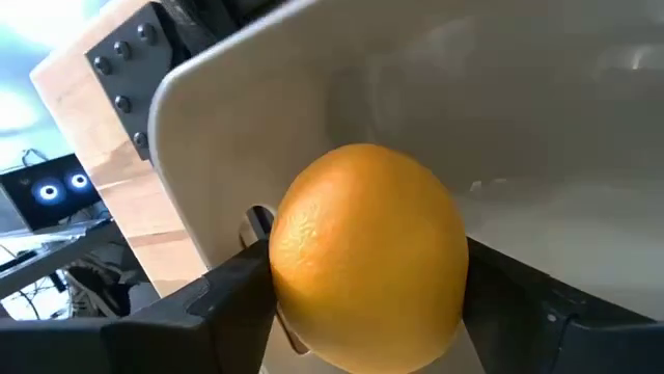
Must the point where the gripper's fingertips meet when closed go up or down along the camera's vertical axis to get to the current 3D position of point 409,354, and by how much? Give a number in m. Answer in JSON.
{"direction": "down", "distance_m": 0.021}

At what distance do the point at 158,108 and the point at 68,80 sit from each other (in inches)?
8.41

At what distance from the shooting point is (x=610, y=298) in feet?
0.445

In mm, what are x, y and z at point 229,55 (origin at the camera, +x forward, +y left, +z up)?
(68, 21, 27)

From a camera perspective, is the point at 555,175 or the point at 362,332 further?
the point at 555,175

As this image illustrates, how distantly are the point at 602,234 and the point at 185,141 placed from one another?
0.150 meters

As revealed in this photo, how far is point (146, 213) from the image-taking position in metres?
0.256

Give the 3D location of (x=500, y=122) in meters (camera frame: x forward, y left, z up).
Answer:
(0.127, -0.063, 0.026)

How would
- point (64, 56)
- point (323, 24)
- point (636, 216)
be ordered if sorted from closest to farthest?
point (323, 24)
point (636, 216)
point (64, 56)

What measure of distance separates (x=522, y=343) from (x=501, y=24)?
0.328 ft

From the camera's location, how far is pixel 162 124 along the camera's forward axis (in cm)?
7.9

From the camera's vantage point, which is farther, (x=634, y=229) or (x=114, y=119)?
(x=114, y=119)

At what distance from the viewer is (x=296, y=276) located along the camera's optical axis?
80mm

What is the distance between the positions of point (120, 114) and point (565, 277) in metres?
0.232

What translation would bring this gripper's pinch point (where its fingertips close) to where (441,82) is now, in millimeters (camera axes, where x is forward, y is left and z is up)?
(21, -31, 61)

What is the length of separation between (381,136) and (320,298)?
3.55 inches

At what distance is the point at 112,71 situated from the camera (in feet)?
0.562

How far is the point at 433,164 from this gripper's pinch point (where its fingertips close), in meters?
0.058

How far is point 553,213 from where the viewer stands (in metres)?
0.132

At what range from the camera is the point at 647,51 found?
101mm

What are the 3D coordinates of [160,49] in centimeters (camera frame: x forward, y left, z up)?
(15.3, 8.0, 6.4)

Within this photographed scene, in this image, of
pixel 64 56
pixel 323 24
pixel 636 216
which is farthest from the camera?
pixel 64 56

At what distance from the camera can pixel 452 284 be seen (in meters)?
0.083

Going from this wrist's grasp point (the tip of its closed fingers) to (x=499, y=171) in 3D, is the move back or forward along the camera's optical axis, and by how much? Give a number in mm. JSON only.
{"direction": "forward", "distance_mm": 25}

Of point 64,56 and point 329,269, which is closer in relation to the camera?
point 329,269

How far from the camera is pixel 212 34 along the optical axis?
0.137 m

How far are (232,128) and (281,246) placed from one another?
38 mm
